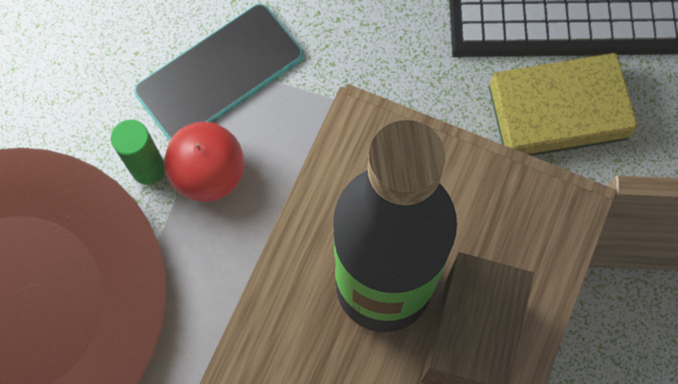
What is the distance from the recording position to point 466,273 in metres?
0.53

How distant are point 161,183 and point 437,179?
0.48 meters

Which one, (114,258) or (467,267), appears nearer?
(467,267)

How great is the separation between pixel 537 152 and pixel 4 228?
458 mm

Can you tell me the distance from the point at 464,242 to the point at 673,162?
0.31 metres

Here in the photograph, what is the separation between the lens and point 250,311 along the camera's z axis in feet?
1.92

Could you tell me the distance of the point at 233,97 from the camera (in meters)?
0.83

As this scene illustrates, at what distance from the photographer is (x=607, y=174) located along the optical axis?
2.676 ft

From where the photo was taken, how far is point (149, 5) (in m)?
0.87

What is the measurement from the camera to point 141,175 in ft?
2.60

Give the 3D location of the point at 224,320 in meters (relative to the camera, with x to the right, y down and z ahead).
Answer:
(-0.094, 0.105, 0.778)

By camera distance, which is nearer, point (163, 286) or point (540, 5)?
point (163, 286)

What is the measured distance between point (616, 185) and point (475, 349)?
0.17m

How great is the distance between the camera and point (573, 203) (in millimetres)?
605

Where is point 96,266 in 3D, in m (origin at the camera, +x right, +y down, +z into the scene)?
(-0.202, 0.062, 0.789)

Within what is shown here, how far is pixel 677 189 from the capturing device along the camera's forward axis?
1.994 ft

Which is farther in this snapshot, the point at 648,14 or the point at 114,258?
the point at 648,14
